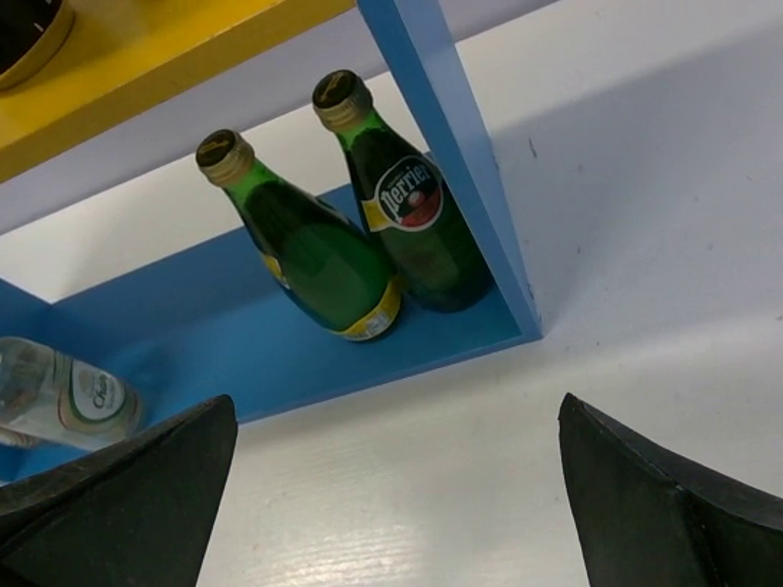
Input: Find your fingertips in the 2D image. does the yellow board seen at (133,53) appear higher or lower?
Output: Higher
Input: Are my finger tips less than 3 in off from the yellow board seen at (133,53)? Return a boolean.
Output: False
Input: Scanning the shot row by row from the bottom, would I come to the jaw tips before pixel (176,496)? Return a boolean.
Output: False
